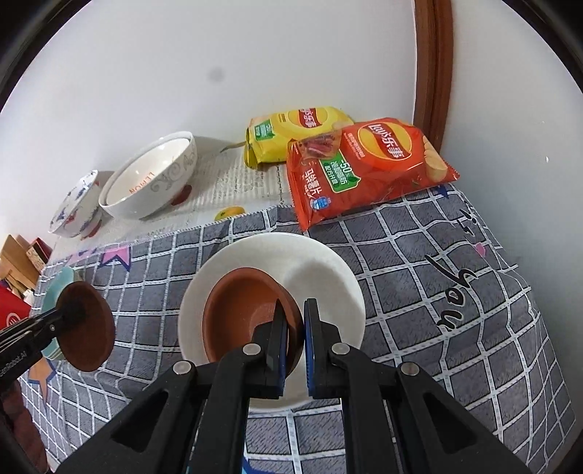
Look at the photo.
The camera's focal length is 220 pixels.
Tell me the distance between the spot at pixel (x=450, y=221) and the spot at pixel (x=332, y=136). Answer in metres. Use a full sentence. Taking depth into account, the spot at pixel (x=450, y=221) and the spot at pixel (x=332, y=136) are 0.169 metres apart.
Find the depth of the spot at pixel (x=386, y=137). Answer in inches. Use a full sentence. The camera is separated from the spot at pixel (x=386, y=137) by 8.4 inches.
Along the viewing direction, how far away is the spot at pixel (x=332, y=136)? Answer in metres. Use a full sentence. The spot at pixel (x=332, y=136) sits 0.223 metres from the camera.
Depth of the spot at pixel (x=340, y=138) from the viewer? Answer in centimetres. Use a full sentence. The distance between the lens and the spot at pixel (x=340, y=138) is 22.3 centimetres.
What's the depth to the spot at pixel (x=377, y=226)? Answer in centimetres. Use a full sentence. The camera is separated from the spot at pixel (x=377, y=226) by 22.9 centimetres.
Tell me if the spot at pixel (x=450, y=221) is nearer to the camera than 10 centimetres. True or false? False.
